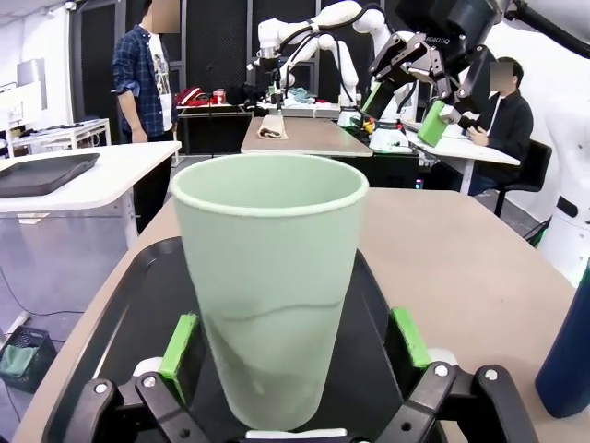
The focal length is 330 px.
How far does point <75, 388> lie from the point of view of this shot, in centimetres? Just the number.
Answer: 19.6
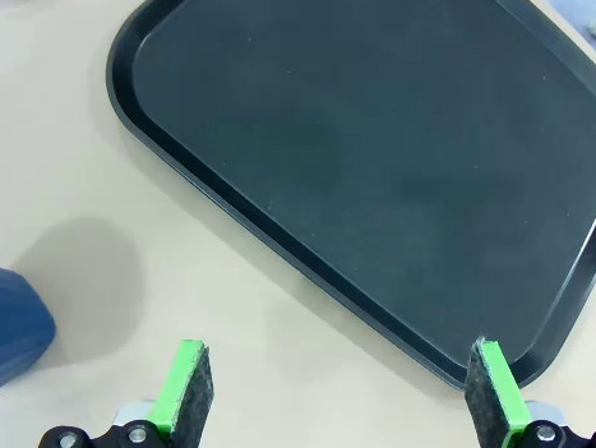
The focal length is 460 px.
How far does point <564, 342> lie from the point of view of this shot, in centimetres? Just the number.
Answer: 25.8
